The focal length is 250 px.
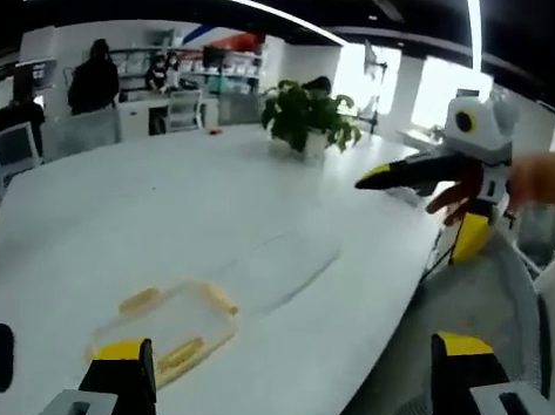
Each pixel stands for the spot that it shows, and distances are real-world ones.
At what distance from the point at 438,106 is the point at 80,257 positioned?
5831 millimetres

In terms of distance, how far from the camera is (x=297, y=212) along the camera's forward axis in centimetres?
55.3

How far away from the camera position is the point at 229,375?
0.218 m

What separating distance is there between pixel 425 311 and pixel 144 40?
5.360 meters

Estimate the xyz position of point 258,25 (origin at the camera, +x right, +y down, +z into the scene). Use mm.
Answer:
(-522, -4357, 4771)

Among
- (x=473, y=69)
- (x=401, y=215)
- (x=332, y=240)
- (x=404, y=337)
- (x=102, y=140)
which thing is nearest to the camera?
(x=404, y=337)

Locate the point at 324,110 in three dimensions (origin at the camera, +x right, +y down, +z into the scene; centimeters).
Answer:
(15.8, -33.9, 81.3)

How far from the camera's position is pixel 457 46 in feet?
10.030

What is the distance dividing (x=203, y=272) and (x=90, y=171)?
60.8 centimetres

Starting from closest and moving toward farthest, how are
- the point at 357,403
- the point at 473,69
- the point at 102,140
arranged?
the point at 357,403 → the point at 102,140 → the point at 473,69

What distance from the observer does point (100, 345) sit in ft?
0.683

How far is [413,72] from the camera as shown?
4.338 meters

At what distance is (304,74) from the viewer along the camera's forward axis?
570.6cm

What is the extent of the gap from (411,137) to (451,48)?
98.37 inches

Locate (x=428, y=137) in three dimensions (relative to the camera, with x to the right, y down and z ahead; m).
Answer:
(2.686, -1.310, 3.771)

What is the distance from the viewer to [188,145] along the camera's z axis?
3.069 ft

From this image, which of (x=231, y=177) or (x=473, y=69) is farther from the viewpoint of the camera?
(x=473, y=69)

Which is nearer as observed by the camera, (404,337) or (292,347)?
(292,347)

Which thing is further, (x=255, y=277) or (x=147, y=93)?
(x=147, y=93)

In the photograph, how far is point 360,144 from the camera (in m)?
1.410

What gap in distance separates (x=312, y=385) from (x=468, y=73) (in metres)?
5.946

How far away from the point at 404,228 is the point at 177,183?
584 millimetres

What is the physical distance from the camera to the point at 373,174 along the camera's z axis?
0.899ft
